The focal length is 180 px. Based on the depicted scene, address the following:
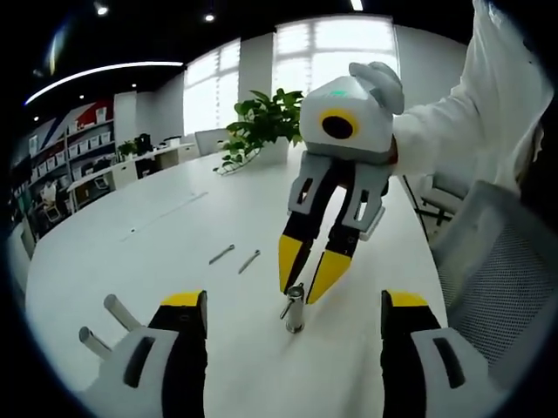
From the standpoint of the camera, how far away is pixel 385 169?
0.140 metres

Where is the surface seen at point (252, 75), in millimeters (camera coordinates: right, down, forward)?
(-608, -2159, 2270)

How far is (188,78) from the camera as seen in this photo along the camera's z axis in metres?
2.867

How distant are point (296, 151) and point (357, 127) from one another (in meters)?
1.122

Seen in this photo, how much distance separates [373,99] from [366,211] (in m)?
0.084

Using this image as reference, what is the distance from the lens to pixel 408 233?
316mm

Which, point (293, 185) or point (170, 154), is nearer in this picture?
point (293, 185)

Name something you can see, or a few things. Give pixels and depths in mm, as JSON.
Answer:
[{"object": "metal pin", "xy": [295, 312], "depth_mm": 144}]

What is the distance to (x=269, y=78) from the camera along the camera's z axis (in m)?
2.204

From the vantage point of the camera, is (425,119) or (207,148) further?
(207,148)

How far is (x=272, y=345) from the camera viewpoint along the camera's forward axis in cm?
14.4

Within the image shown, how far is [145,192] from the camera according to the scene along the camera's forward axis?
0.531 metres

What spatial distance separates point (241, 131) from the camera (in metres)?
0.739

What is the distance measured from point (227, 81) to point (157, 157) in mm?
1975

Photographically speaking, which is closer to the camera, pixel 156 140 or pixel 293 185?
pixel 293 185

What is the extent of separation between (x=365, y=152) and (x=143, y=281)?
0.320m

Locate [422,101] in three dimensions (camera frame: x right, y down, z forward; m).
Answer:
(1.611, -1.360, 1.516)

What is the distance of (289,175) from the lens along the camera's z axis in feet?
2.156
